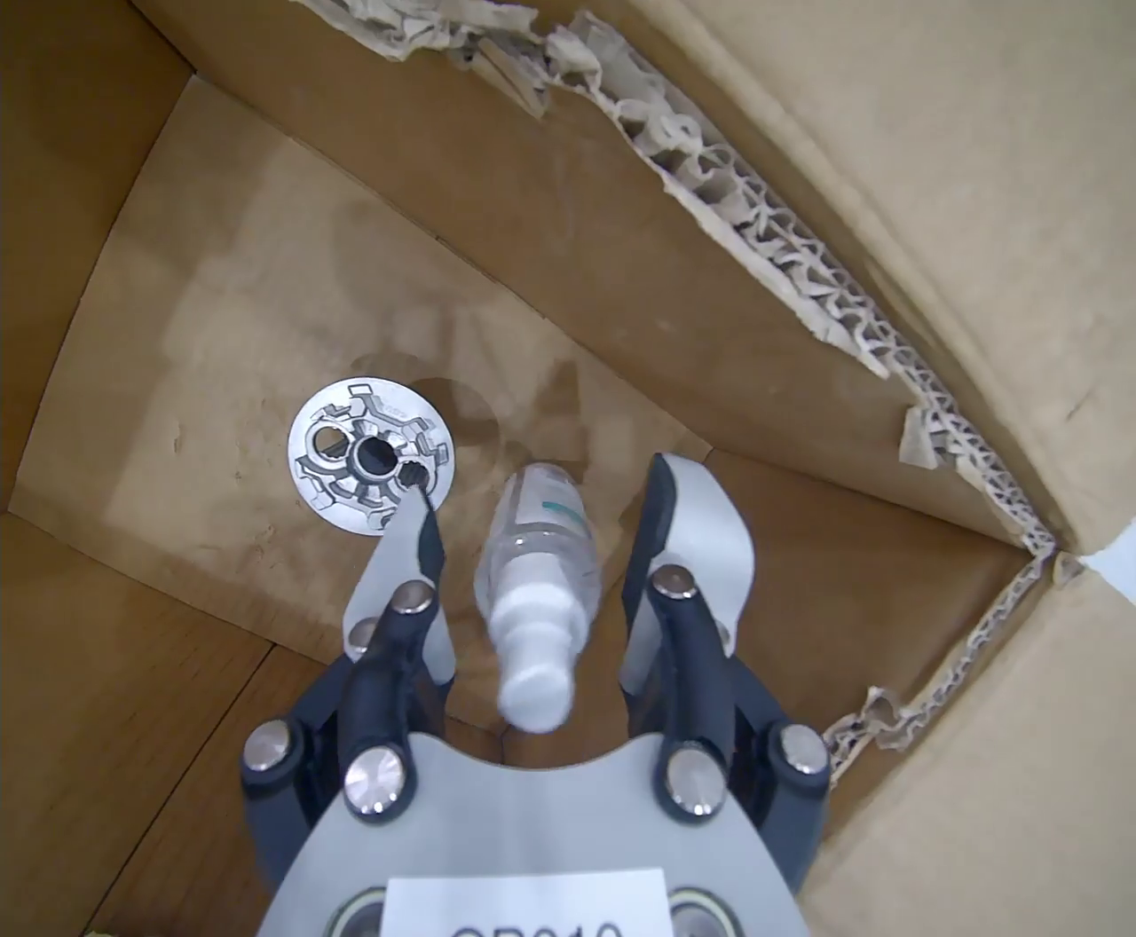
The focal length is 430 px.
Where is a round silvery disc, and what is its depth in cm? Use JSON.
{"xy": [365, 440], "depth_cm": 19.7}
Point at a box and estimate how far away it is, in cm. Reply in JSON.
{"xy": [759, 242], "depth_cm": 6.7}
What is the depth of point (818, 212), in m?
0.063
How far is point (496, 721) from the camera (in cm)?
26.1
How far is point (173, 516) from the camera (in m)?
0.205
